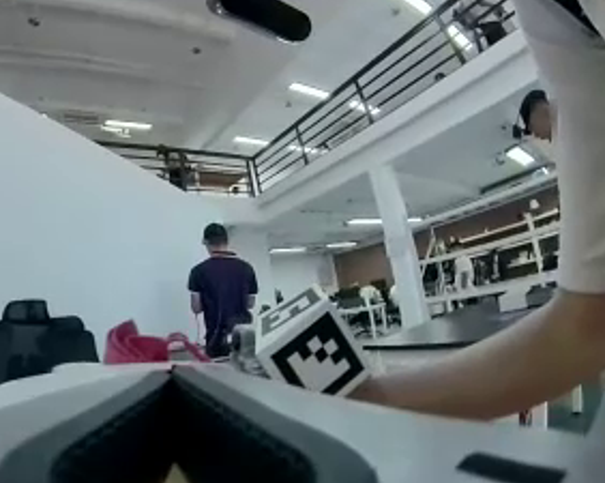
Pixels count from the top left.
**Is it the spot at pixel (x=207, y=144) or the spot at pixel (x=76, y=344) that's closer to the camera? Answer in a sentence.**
When the spot at pixel (x=207, y=144) and the spot at pixel (x=76, y=344) are compared by distance to the camera, the closer is the spot at pixel (x=76, y=344).

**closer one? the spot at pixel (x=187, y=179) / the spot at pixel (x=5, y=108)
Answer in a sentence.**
Checking the spot at pixel (x=187, y=179) against the spot at pixel (x=5, y=108), the one with less depth is the spot at pixel (x=5, y=108).

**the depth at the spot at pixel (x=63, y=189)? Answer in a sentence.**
Seen from the camera, the spot at pixel (x=63, y=189) lies at a depth of 2.36 m.

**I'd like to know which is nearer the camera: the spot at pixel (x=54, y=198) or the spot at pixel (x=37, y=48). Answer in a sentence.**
From the camera's viewpoint, the closer of the spot at pixel (x=54, y=198) and the spot at pixel (x=37, y=48) is the spot at pixel (x=54, y=198).

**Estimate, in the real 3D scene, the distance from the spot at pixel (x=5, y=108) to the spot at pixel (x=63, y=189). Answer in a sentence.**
The segment joining the spot at pixel (x=5, y=108) and the spot at pixel (x=63, y=189) has a length of 1.06 m.

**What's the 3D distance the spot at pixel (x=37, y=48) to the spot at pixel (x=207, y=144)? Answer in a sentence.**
Between the spot at pixel (x=37, y=48) and the spot at pixel (x=207, y=144), the distance is 5.16 m.

